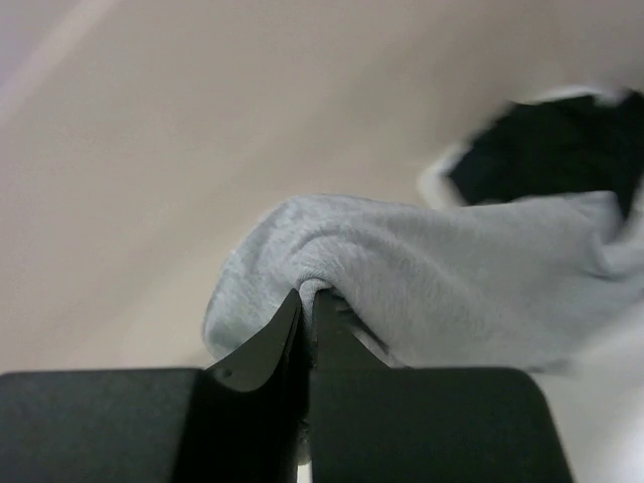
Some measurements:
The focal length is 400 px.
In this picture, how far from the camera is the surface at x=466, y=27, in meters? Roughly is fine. 0.48 m.
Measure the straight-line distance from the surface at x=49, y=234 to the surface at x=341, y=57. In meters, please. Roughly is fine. 0.48 m.
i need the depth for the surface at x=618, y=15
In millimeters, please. 396 mm.
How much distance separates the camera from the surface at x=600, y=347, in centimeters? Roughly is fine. 44 cm.
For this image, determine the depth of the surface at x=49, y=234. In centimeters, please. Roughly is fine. 57 cm.
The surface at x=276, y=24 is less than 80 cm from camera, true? Yes.
